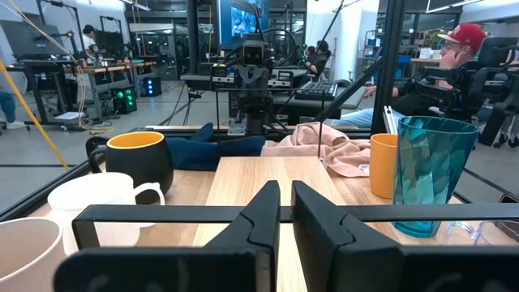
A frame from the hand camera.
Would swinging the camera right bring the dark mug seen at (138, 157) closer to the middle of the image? No.
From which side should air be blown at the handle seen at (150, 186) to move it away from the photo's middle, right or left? Right.
